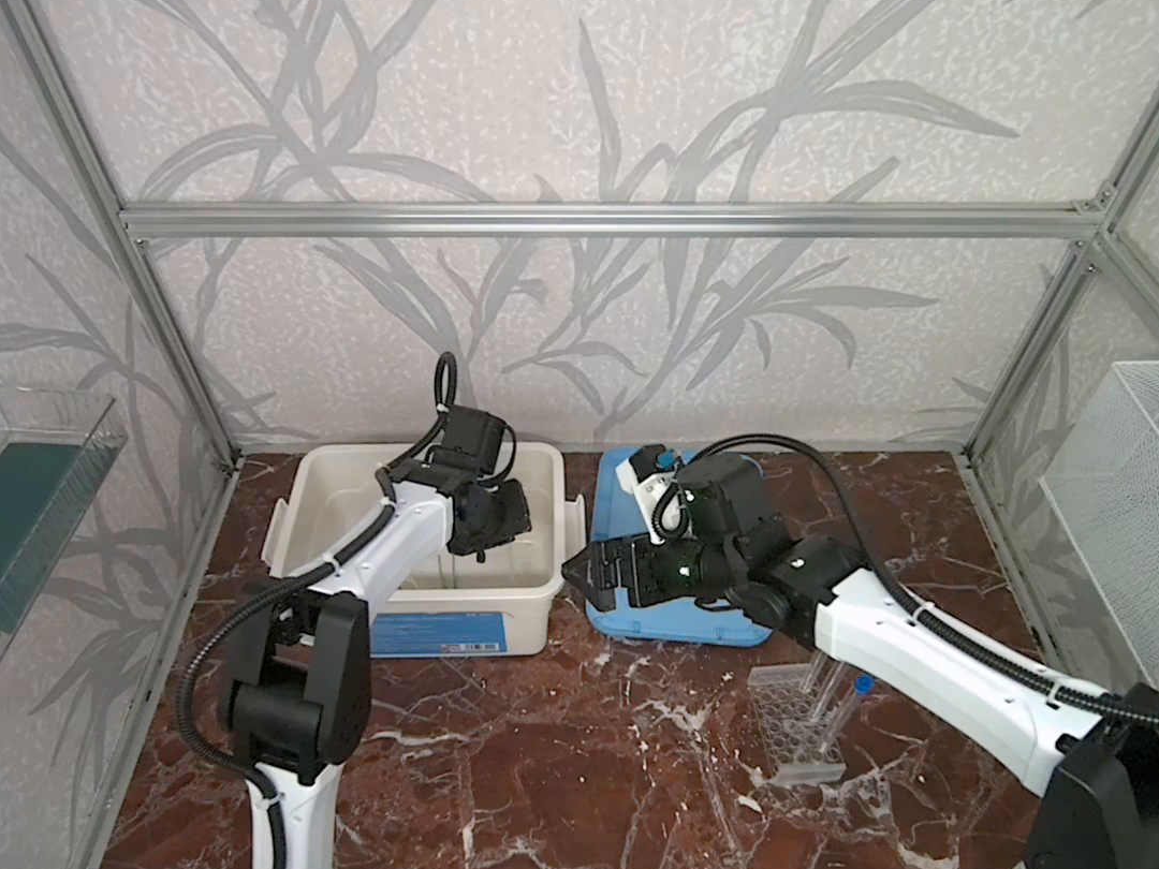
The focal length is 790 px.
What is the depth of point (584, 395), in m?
1.211
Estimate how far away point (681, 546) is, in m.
0.714
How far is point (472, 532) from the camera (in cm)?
85.4
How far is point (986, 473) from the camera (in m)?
1.280
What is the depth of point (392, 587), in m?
0.645
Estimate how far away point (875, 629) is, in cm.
54.7
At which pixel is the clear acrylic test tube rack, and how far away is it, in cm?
(783, 698), 94.0 cm
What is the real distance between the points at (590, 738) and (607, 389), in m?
0.530
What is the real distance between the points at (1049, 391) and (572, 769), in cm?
84.9
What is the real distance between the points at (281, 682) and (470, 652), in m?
0.434
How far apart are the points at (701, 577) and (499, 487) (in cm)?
31.2
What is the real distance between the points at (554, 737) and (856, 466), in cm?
64.3
